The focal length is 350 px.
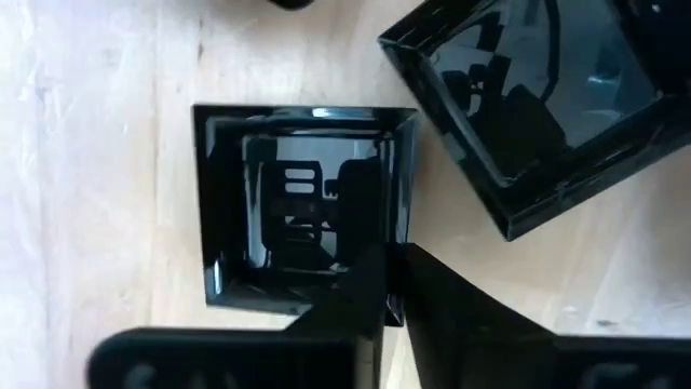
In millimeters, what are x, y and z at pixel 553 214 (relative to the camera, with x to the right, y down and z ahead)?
(59, 5, 100)

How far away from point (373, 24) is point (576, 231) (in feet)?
0.286

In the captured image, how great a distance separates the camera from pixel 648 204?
10.1 centimetres

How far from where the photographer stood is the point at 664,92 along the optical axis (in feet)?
0.292

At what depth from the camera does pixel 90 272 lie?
13.7 cm

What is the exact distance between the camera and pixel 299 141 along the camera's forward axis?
0.103 metres

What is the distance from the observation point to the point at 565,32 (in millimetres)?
90

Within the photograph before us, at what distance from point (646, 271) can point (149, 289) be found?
0.171 m

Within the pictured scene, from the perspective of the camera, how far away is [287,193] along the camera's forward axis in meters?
0.107

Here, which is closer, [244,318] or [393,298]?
[393,298]

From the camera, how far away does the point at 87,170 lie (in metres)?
0.128

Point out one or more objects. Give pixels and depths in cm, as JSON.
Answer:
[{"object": "small square plate", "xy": [308, 205], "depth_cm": 10.7}, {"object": "larger square plate", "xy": [540, 97], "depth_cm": 9.4}]

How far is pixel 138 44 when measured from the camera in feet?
0.375

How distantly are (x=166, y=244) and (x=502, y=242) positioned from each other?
118mm

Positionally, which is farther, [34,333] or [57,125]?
[34,333]

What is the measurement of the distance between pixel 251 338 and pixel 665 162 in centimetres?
12.0

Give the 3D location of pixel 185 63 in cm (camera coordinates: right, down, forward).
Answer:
(-5.3, -4.4, 11.3)
